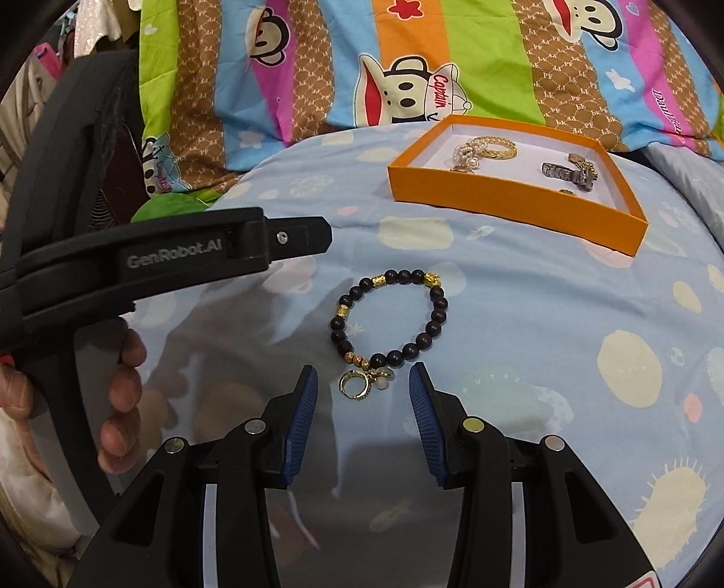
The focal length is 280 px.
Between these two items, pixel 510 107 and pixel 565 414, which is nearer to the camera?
pixel 565 414

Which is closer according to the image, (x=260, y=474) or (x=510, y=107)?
(x=260, y=474)

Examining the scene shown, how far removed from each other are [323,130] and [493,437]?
1.900ft

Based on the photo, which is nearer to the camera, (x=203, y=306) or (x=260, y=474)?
(x=260, y=474)

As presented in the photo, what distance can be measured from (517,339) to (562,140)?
0.304m

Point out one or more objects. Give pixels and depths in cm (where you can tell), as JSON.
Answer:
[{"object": "orange tray", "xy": [507, 199], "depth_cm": 16.6}, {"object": "black bead bracelet", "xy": [389, 316]}]

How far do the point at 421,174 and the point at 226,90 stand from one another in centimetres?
52.9

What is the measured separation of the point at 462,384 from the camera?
0.379ft

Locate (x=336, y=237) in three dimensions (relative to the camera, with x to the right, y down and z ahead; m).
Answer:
(-0.020, -0.050, 0.205)

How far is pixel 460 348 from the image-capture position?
0.127 meters

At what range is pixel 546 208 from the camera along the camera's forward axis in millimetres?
154

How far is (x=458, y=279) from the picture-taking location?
0.154 m

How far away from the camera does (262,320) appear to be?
0.556 ft

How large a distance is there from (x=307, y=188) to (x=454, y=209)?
16.3 centimetres

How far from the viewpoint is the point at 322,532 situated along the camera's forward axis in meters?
0.086

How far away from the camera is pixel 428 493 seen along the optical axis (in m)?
0.089

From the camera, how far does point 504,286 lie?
0.467ft

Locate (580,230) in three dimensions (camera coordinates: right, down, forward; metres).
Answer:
(0.151, -0.052, 0.148)
